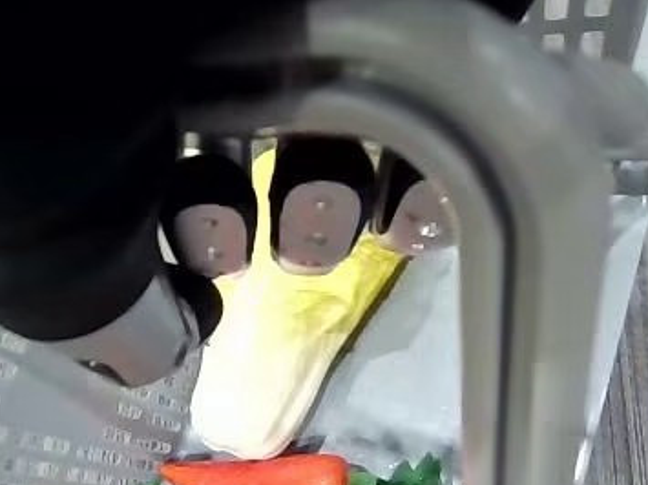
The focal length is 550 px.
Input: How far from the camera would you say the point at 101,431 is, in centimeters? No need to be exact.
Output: 33 centimeters.
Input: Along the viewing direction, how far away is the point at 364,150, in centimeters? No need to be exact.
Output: 11 centimeters.
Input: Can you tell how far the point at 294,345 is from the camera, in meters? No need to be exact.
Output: 0.35 meters.
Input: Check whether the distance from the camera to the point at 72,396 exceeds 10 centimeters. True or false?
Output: True.
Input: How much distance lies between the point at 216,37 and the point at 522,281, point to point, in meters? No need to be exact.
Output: 0.04 meters.
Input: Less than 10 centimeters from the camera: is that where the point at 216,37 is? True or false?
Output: True.
